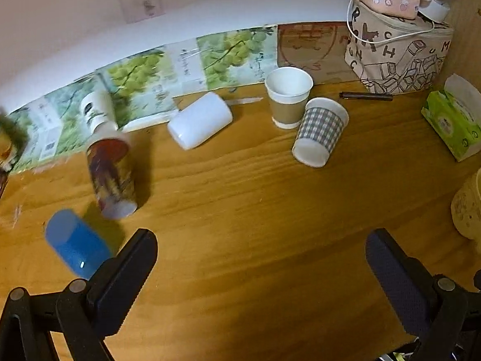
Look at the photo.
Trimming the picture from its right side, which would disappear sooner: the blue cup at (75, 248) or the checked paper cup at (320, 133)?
the checked paper cup
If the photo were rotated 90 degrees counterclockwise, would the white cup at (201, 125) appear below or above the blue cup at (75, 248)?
above
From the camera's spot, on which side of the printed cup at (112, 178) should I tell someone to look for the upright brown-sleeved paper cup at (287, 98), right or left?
right
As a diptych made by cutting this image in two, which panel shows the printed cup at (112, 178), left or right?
left
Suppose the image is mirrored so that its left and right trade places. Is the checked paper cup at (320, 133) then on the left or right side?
left
